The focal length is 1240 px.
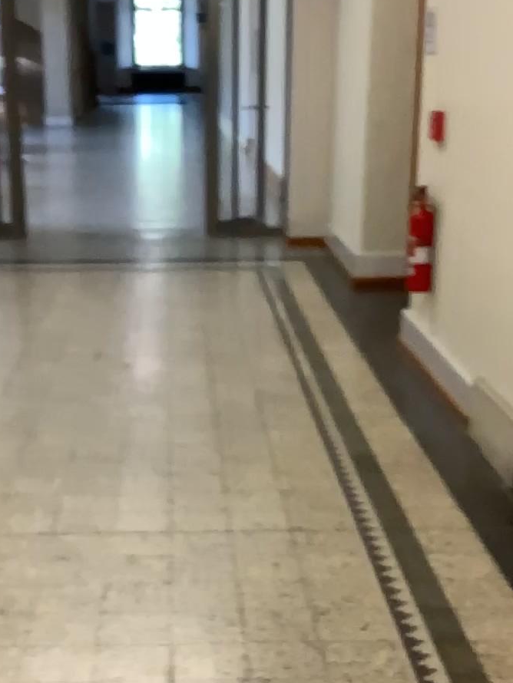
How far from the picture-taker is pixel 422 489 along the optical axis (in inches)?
175

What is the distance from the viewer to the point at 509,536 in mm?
4096

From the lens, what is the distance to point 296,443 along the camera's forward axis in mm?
4935

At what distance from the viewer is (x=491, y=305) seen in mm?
4874

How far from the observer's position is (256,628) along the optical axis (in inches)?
134

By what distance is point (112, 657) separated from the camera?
322cm

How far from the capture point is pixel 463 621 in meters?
3.45

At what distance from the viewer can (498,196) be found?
479 cm

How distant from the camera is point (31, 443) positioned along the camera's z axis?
16.1ft
